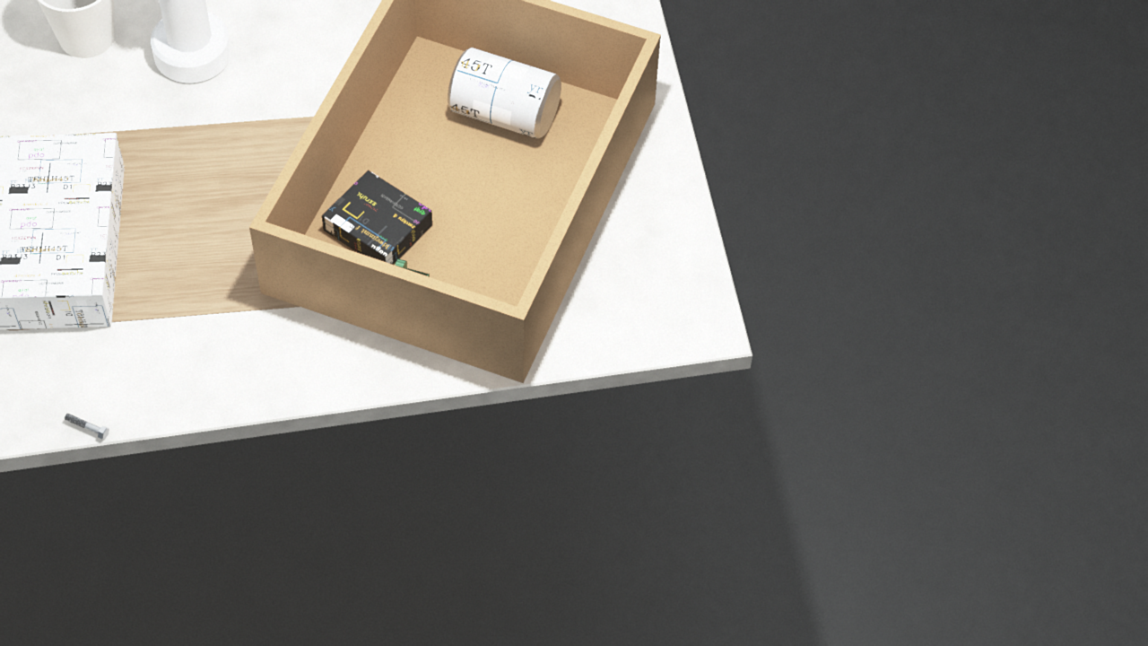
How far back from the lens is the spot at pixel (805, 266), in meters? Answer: approximately 3.03 meters
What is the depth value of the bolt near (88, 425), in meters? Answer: approximately 2.15 meters
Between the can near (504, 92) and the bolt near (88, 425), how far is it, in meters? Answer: approximately 0.57 meters
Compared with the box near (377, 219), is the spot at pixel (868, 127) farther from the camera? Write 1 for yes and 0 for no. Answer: 1
